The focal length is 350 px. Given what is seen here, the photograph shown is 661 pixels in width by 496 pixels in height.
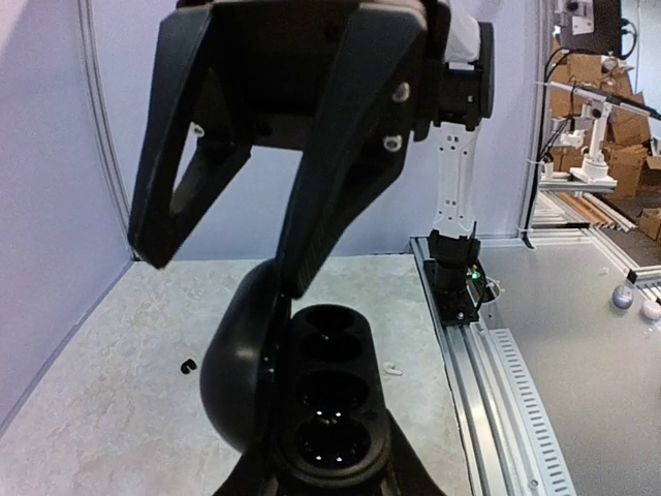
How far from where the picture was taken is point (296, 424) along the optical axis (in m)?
0.066

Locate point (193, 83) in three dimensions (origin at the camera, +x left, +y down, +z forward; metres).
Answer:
(0.038, -0.045, 0.087)

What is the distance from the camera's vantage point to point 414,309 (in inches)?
24.01

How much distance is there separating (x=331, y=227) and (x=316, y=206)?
0.047ft

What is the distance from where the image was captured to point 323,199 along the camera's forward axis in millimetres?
79

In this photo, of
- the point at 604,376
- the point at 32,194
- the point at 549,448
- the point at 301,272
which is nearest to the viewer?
the point at 301,272

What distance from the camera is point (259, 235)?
84.1 cm

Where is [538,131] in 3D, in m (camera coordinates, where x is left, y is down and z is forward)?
(-0.472, -0.250, 0.664)

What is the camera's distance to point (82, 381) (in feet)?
1.554

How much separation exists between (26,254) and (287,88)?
0.685 metres

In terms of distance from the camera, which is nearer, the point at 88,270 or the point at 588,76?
the point at 88,270

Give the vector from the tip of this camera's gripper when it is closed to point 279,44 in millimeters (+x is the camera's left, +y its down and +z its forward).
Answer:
(16, -117, 9)

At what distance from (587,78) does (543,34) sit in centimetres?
333.6

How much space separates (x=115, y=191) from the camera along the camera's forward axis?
2.612 feet

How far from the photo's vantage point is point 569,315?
54.0cm

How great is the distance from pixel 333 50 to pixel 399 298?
0.581m

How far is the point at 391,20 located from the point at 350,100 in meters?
0.028

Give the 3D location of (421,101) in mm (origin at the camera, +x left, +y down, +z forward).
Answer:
(-36, -55, 126)

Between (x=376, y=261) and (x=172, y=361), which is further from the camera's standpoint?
(x=376, y=261)

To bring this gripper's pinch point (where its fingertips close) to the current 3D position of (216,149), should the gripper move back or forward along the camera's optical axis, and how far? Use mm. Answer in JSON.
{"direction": "forward", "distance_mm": 34}

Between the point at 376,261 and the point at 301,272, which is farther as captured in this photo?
the point at 376,261

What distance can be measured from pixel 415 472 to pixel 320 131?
0.078m

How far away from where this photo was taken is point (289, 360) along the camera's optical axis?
0.081 metres

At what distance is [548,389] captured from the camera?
1.360 feet

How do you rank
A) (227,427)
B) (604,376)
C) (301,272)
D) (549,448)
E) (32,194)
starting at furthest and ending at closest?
(32,194)
(604,376)
(549,448)
(301,272)
(227,427)

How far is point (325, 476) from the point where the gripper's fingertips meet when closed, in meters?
0.039

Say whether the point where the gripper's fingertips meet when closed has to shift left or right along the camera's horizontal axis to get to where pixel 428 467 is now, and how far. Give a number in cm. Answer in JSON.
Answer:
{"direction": "right", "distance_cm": 11.8}
